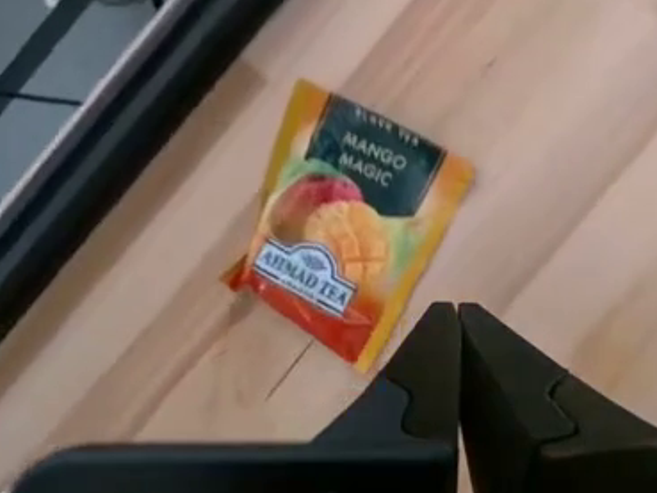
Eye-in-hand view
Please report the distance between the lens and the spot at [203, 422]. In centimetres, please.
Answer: It's roughly 20.5 centimetres from the lens.
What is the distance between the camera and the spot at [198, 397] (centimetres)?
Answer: Approximately 20.7 centimetres.
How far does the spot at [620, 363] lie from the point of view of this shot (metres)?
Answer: The camera is 0.161 metres from the spot at [620, 363].
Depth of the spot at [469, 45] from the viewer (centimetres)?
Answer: Its depth is about 18.7 centimetres.
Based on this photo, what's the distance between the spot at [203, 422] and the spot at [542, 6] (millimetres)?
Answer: Straight line: 180 millimetres.
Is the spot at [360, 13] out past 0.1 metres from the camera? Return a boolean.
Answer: True
